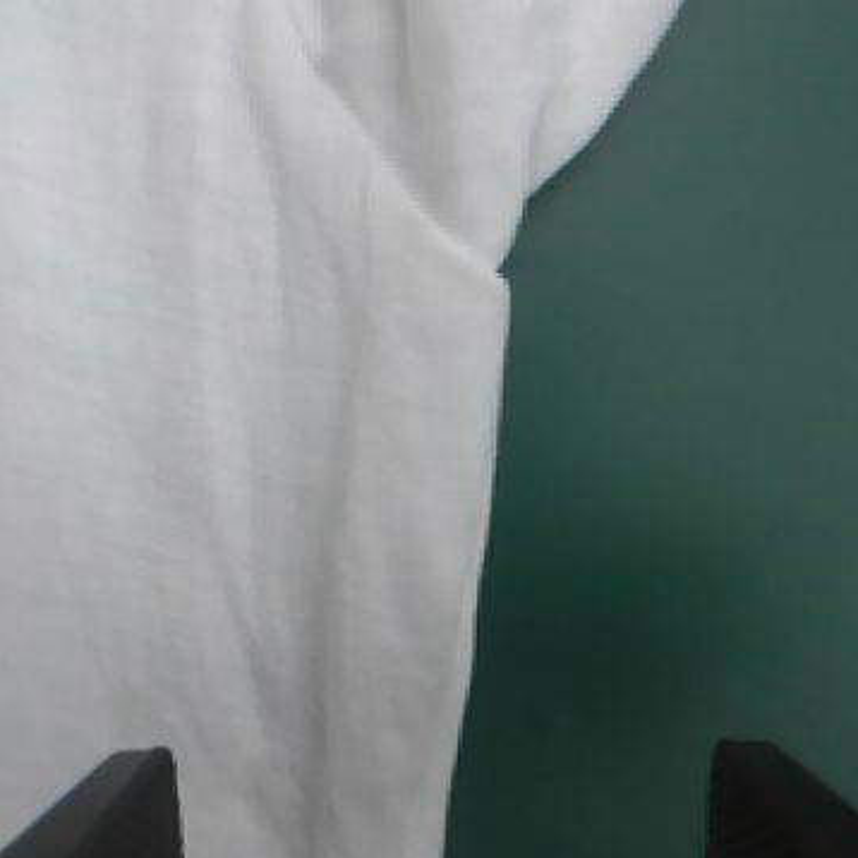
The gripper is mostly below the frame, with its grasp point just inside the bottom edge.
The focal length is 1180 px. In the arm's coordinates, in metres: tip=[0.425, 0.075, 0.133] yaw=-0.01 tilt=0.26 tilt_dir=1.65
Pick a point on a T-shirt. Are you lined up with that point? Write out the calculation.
T-shirt: at (80, 322)
Going straight down, the gripper lands at: (433, 701)
Error right in the picture ≈ -0.052 m
Error up in the picture ≈ 0.054 m
Picture right, in the arm's axes = (cos(yaw), sin(yaw)) = (cos(-0.01), sin(-0.01)) = (1.000, -0.010)
Picture up, in the arm's axes = (-sin(yaw), cos(yaw)) = (0.010, 1.000)
Move = error right · picture right + error up · picture up = -0.052 · (1.000, -0.010) + 0.054 · (0.010, 1.000) = (-0.051, 0.055) m
Target = tip + move = (0.425, 0.075) + (-0.051, 0.055) = (0.374, 0.130) m
Length of the move = √((-0.051)² + 0.055²) = 0.075 m
Lined up (within 0.02 m)? 0.075 ≥ 0.02, so no
